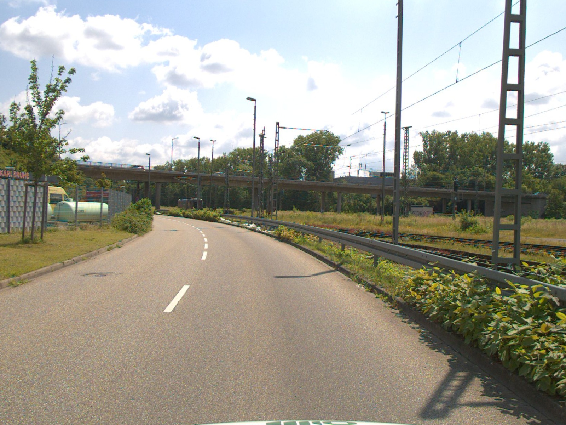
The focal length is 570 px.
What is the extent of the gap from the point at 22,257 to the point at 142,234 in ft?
51.5

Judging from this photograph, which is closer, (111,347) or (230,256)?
(111,347)

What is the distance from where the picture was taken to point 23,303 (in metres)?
9.31

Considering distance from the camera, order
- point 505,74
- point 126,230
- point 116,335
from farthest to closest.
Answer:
point 126,230 → point 505,74 → point 116,335

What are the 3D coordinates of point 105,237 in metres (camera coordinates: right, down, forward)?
(-7.79, 1.02, 25.02)

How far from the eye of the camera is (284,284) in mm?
11653

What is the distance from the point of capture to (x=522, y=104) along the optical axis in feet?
28.4

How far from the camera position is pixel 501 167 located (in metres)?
8.55

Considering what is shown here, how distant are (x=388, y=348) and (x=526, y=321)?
1573 millimetres

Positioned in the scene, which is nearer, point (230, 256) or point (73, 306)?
point (73, 306)

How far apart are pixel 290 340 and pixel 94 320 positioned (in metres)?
2.91

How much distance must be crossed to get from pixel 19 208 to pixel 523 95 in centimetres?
2046

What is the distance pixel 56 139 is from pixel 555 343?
701 inches

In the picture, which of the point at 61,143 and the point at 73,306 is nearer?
the point at 73,306

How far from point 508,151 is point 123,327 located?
6051mm

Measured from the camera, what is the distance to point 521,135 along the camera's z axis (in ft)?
28.4

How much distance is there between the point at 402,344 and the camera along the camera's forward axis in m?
6.54

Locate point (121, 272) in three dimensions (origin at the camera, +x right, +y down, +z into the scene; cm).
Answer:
(-384, 136, 1355)

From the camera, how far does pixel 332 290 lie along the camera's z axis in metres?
10.8

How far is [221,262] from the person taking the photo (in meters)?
16.4

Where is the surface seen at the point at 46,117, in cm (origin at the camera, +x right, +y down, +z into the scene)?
(-811, -311, 1955)

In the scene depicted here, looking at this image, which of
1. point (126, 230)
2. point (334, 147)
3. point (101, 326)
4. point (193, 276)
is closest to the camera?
point (101, 326)

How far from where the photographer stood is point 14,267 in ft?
42.4
